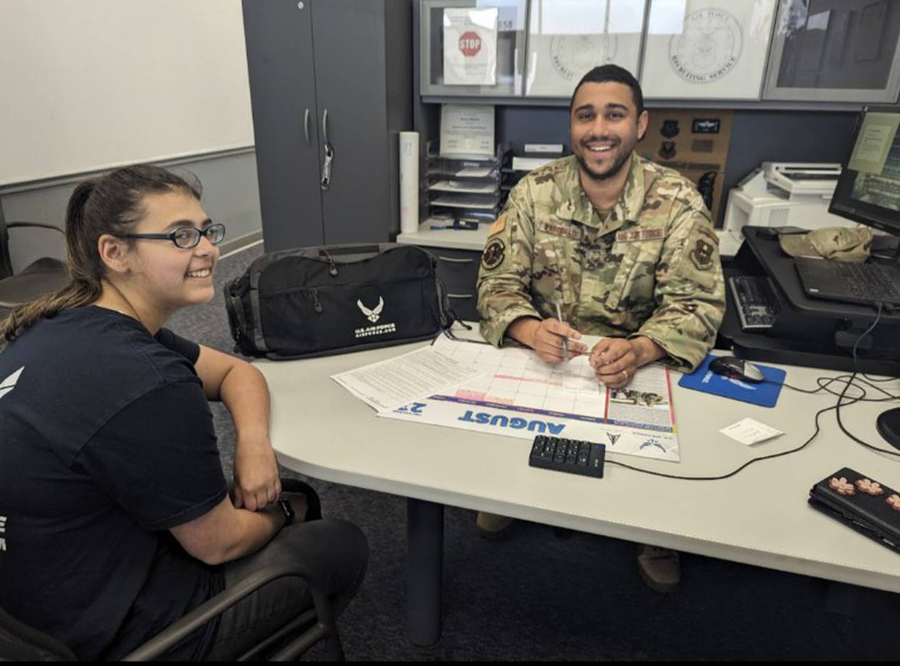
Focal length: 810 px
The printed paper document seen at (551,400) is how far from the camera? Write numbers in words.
One hundred fifty centimetres.
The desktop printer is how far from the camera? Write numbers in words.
Two hundred forty-seven centimetres.
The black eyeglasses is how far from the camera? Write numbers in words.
One hundred thirty-one centimetres.
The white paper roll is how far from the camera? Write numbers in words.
Two hundred seventy-six centimetres.
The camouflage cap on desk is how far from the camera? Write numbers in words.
One hundred ninety-one centimetres.
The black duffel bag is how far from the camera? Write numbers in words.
One hundred sixty-six centimetres.
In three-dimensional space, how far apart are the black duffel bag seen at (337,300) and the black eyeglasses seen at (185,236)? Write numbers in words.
Forty-two centimetres.
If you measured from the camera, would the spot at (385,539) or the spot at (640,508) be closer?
The spot at (640,508).
